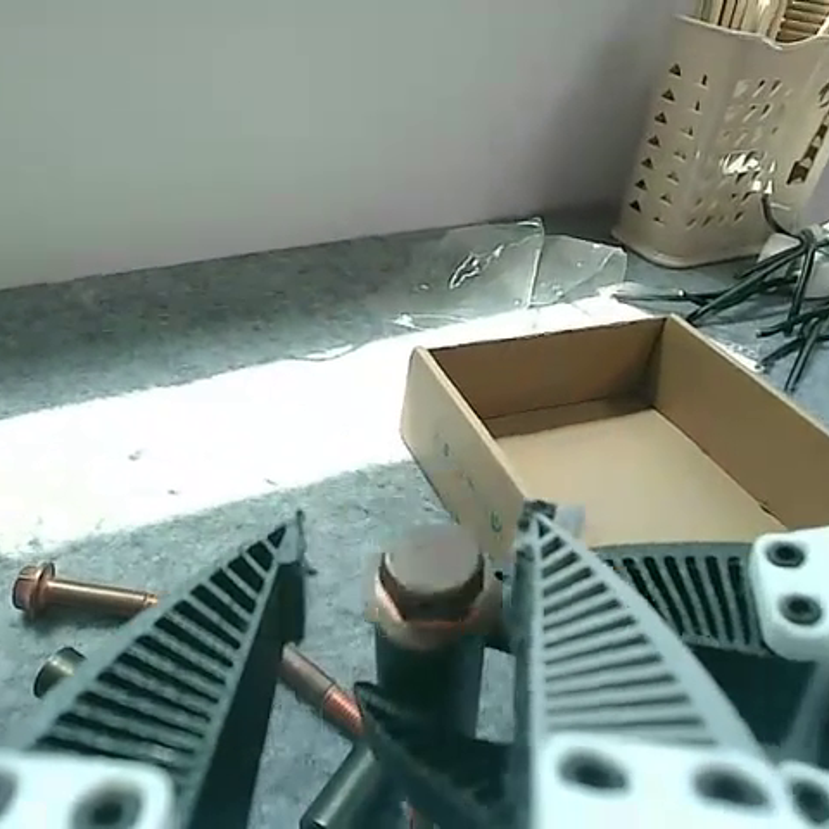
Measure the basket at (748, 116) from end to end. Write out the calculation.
Actual size ~ 15.2 cm
Endpoints: (704, 263), (773, 42)
Size in the image = sqrt((773 - 704)**2 + (263 - 42)**2) = 232 px
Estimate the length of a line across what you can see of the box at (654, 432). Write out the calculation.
Actual size ~ 17.4 cm
Endpoints: (412, 453), (811, 419)
Size in the image = sqrt((811 - 412)**2 + (453 - 419)**2) = 400 px
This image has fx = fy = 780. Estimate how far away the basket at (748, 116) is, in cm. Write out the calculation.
Depth = focal length * actual size / size in the image = 780 * 15.2 / 232 = 51.1 cm
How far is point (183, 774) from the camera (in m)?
0.081
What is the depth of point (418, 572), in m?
0.119
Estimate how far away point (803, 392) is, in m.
0.452
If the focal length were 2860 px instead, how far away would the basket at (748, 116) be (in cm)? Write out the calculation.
Depth = focal length * actual size / size in the image = 2860 * 15.2 / 232 = 187.4 cm
